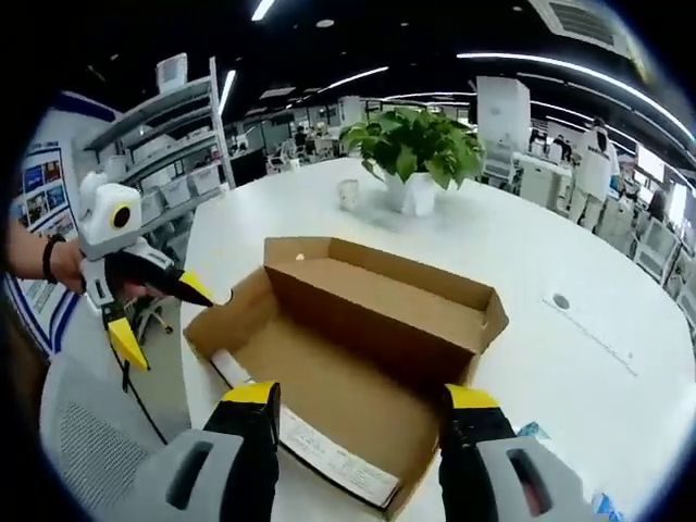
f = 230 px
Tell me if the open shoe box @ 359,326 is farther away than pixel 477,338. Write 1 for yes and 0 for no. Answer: 1
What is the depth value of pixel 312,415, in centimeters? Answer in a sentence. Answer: Along the camera's viewing axis, pixel 312,415 is 22.1 cm out.
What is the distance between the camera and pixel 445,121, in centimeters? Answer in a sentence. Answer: The camera sees pixel 445,121 at a depth of 44.2 cm.
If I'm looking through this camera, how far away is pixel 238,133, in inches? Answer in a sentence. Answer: In camera coordinates, pixel 238,133 has a depth of 168.3 in.
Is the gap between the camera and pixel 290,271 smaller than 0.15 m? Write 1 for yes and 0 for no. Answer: 0
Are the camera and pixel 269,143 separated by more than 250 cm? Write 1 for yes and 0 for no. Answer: 1
